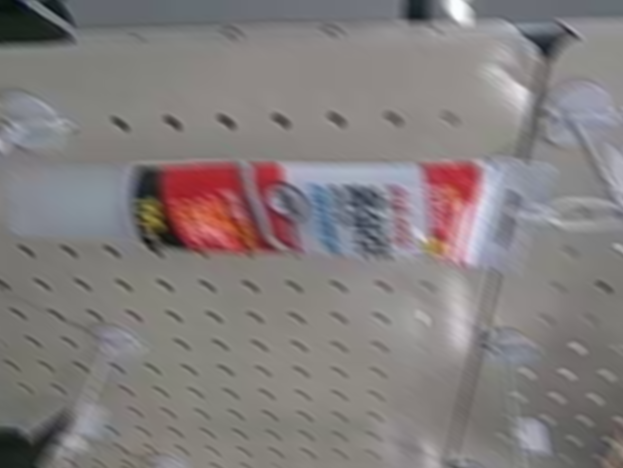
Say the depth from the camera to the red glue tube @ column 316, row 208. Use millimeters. Approximately 182 mm
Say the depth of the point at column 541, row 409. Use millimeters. Approximately 395 mm
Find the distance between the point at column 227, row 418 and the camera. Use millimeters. Approximately 422 mm
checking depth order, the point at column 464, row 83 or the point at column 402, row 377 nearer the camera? The point at column 464, row 83
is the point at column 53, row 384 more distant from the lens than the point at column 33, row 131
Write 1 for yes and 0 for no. 1
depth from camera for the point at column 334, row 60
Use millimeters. Approximately 239 mm
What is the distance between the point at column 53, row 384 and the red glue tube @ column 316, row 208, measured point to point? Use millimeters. Approximately 337 mm
